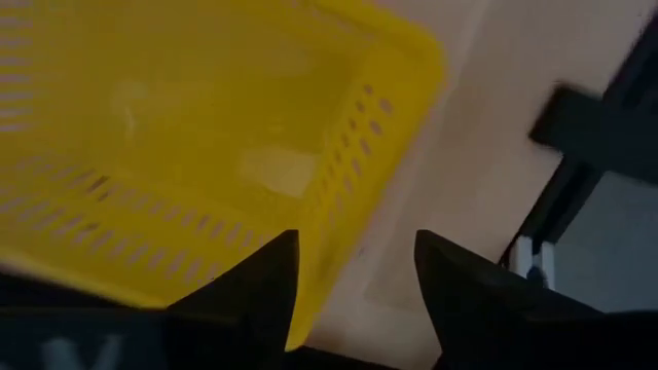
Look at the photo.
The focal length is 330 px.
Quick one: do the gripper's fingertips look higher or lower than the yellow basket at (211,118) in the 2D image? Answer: Lower.
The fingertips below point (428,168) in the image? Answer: Yep.
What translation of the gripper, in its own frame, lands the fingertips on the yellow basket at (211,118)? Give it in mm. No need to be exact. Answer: Left: 65 mm, up: 34 mm, forward: 55 mm.
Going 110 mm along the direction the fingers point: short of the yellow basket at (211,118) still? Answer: Nope.
